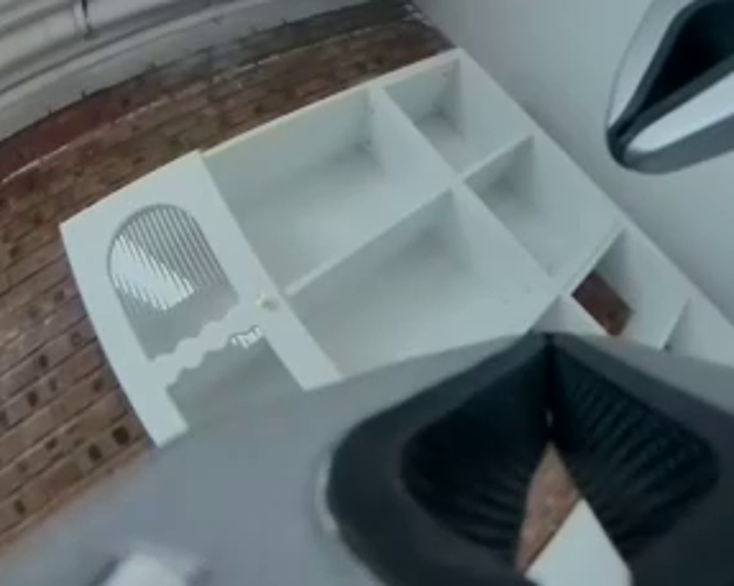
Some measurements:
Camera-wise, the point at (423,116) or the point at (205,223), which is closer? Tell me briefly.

The point at (205,223) is nearer the lens.

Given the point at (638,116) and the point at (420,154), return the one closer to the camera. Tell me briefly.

I'd say the point at (638,116).

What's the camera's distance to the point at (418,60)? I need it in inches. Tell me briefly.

Looks like 49.2 in.

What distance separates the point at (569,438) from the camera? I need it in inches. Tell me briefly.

The point at (569,438) sits about 4.3 in away.

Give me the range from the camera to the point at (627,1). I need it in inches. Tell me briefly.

24.0 in, roughly.

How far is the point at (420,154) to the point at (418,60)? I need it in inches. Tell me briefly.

26.5 in or so.

